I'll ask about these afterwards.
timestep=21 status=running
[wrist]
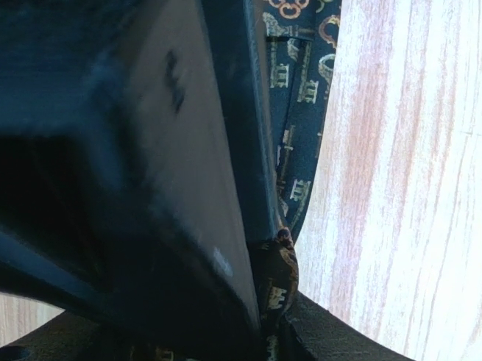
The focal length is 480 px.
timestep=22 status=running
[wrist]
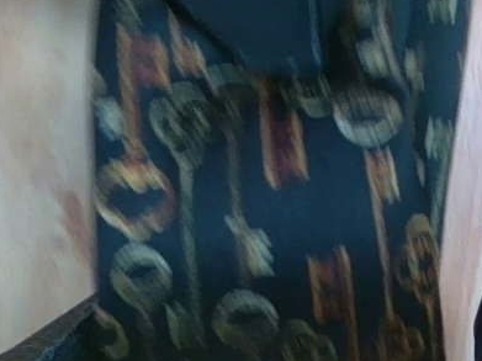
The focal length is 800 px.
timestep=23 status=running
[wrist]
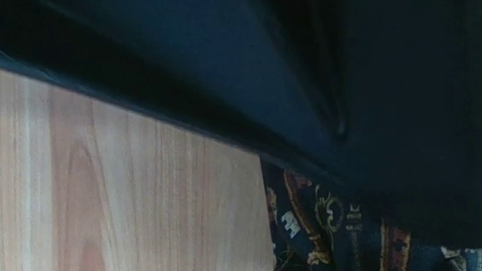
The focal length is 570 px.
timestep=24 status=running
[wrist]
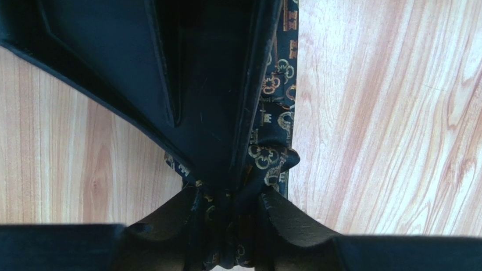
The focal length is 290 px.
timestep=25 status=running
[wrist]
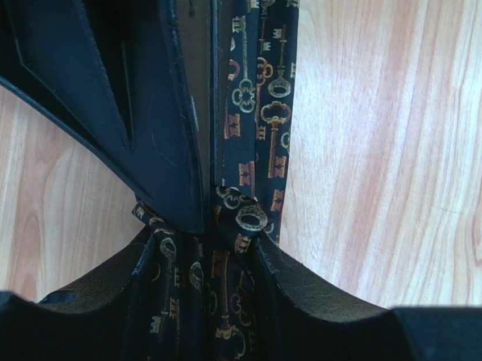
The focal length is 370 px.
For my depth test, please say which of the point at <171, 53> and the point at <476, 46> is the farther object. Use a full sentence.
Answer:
In terms of distance to the camera, between the point at <171, 53> and the point at <476, 46> the larger belongs to the point at <476, 46>.
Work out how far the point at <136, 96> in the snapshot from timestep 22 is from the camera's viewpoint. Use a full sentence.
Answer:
Seen from the camera, the point at <136, 96> in the snapshot from timestep 22 lies at a depth of 5.8 inches.
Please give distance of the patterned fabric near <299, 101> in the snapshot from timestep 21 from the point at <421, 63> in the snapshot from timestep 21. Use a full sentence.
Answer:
Taking depth into account, the patterned fabric near <299, 101> in the snapshot from timestep 21 and the point at <421, 63> in the snapshot from timestep 21 are 1.6 inches apart.
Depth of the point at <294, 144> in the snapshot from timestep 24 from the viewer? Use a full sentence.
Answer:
The distance from the camera to the point at <294, 144> in the snapshot from timestep 24 comes out to 6.3 inches.
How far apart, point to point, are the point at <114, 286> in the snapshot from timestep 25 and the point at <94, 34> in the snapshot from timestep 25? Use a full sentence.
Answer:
A straight line from the point at <114, 286> in the snapshot from timestep 25 to the point at <94, 34> in the snapshot from timestep 25 would be 2.4 inches long.
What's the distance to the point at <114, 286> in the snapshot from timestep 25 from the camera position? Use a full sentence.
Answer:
The distance between the lens and the point at <114, 286> in the snapshot from timestep 25 is 3.1 inches.
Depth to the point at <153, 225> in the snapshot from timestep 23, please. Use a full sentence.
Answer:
Seen from the camera, the point at <153, 225> in the snapshot from timestep 23 lies at a depth of 6.7 inches.
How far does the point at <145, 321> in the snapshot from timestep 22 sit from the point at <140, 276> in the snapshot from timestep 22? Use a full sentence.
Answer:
Between the point at <140, 276> in the snapshot from timestep 22 and the point at <145, 321> in the snapshot from timestep 22, the distance is 0.3 inches.
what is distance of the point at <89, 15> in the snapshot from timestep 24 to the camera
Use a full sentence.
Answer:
The camera is separated from the point at <89, 15> in the snapshot from timestep 24 by 2.7 inches.
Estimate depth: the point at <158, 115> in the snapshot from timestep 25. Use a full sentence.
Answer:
The z-distance from the camera to the point at <158, 115> in the snapshot from timestep 25 is 4.1 inches.
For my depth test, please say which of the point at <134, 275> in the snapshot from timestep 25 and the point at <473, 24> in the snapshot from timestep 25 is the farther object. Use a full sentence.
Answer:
Of the point at <134, 275> in the snapshot from timestep 25 and the point at <473, 24> in the snapshot from timestep 25, the one with the larger depth is the point at <473, 24> in the snapshot from timestep 25.
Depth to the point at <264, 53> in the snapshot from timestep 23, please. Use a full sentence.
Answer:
Relative to the camera, the point at <264, 53> in the snapshot from timestep 23 sits at a depth of 2.9 inches.
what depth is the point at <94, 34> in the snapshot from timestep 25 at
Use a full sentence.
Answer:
Along the camera's viewing axis, the point at <94, 34> in the snapshot from timestep 25 is 3.4 inches out.
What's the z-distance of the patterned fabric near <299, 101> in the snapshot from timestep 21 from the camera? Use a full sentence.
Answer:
The depth of the patterned fabric near <299, 101> in the snapshot from timestep 21 is 5.5 inches.
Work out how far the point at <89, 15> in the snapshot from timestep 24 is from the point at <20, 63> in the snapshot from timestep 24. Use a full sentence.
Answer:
A string stretched from the point at <89, 15> in the snapshot from timestep 24 to the point at <20, 63> in the snapshot from timestep 24 would measure 4.2 inches.
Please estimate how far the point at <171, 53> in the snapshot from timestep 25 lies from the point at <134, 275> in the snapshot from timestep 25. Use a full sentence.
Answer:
The vector from the point at <171, 53> in the snapshot from timestep 25 to the point at <134, 275> in the snapshot from timestep 25 has a length of 2.1 inches.
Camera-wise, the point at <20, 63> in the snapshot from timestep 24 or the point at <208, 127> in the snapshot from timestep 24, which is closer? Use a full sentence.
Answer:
Out of the point at <20, 63> in the snapshot from timestep 24 and the point at <208, 127> in the snapshot from timestep 24, closest to the camera is the point at <208, 127> in the snapshot from timestep 24.
